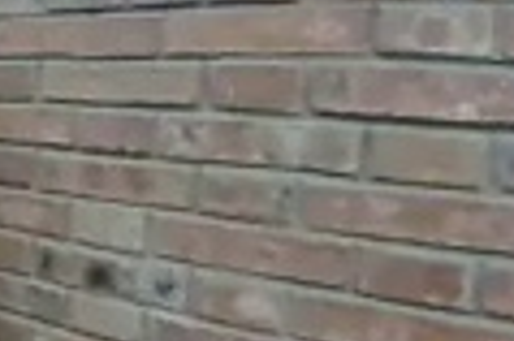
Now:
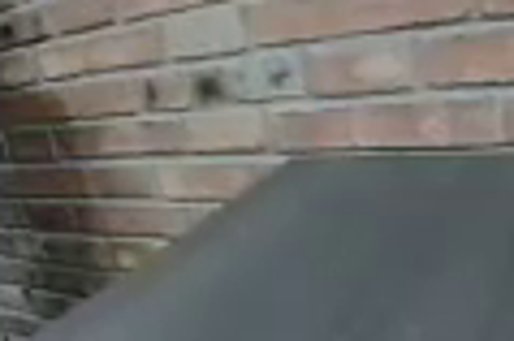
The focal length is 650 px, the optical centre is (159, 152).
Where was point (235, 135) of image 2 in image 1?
[113, 325]
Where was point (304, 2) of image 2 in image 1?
[204, 228]
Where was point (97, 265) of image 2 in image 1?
out of view
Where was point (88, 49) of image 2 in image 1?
out of view
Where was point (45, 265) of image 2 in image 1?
out of view
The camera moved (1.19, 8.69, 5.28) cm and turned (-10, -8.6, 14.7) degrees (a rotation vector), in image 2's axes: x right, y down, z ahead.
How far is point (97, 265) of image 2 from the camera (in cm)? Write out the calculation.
Match in image 1: out of view, so can't triangulate
Estimated depth ≈ 98.5 cm
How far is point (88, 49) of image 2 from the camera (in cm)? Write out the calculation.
Match in image 1: out of view, so can't triangulate
Estimated depth ≈ 85.3 cm
